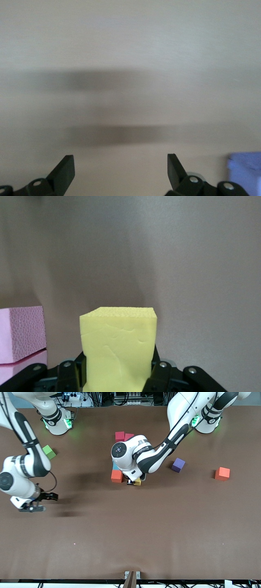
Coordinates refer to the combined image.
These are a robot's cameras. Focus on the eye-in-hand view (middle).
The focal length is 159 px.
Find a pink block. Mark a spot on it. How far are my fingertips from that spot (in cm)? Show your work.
Where the fingertips would meet: pixel (121, 355), depth ≈ 16.4 cm
Pink block: pixel (21, 333), depth ≈ 18.6 cm
Forward = object depth − fingertip depth = 18.6 − 16.4 = 2.2 cm
Right of the fingertips ≈ -12.0 cm
Down from the fingertips ≈ -1.8 cm
Straight-line distance = √(forward² + right² + down²) = √(2.2² + (-12.0)² + (-1.8)²) = 12.3 cm
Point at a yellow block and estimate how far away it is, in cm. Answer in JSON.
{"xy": [119, 349], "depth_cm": 12.0}
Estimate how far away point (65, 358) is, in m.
0.223
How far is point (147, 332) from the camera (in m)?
0.118
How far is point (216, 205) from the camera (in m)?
0.206
